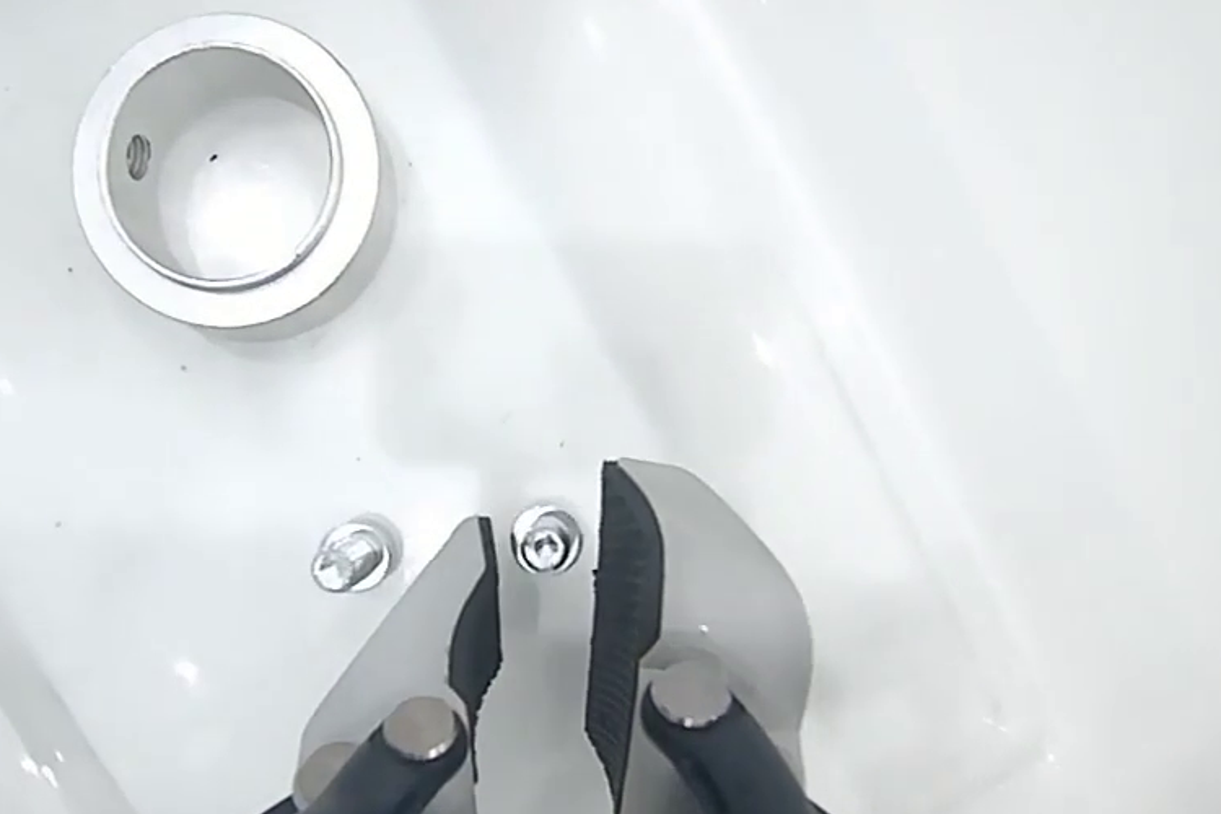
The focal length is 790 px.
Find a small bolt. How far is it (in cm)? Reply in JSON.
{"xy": [358, 551], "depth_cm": 14.5}
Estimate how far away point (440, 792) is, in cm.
8.0
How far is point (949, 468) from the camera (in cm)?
14.5
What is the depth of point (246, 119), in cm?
14.1
